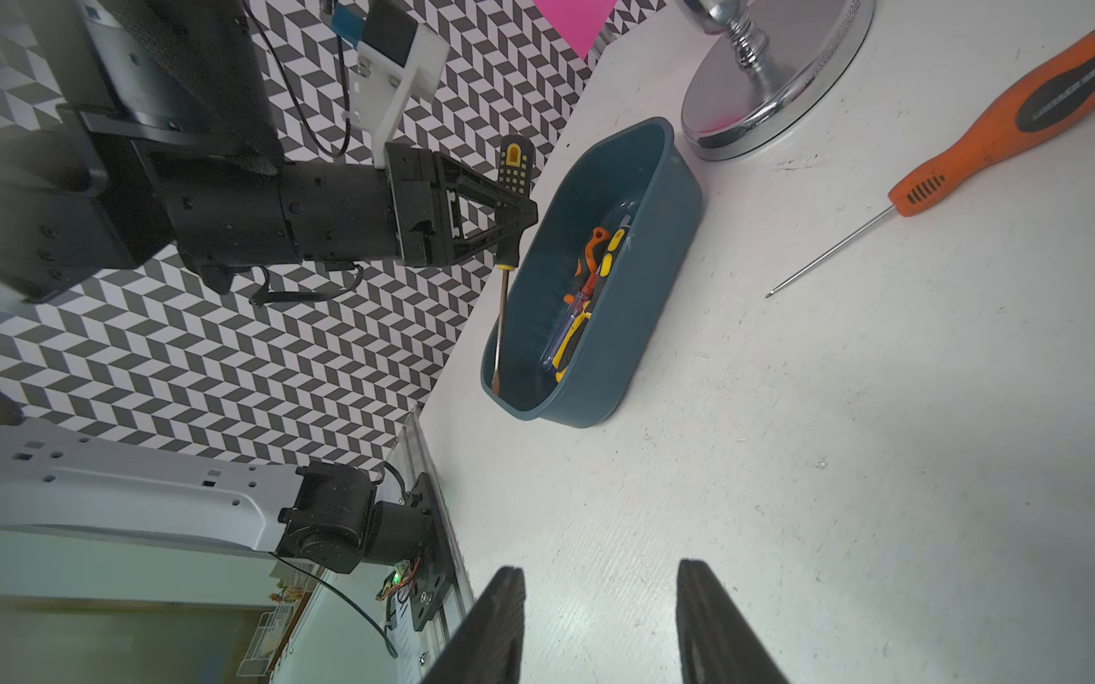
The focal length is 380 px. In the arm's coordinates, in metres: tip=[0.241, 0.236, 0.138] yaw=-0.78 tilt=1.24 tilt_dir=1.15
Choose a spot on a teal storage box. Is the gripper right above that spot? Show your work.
Teal storage box: at (663, 195)
Spot straight below the gripper: (576, 573)
Offset right in the image ~ 0.008 m
Offset up in the image ~ 0.223 m
Image right, in the arm's axes = (cos(yaw), sin(yaw)) = (cos(-0.78), sin(-0.78)) = (0.711, -0.703)
Image up, in the arm's axes = (-sin(yaw), cos(yaw)) = (0.703, 0.711)
Move = offset right * image right + offset up * image up = 0.008 * (0.711, -0.703) + 0.223 * (0.703, 0.711) = (0.162, 0.153) m
Goal = tip + move = (0.241, 0.236) + (0.162, 0.153) = (0.403, 0.389) m
Distance to move = sqrt(0.162**2 + 0.153**2) = 0.223 m
Lined up (within 0.02 m)? 0.223 >= 0.02, so no
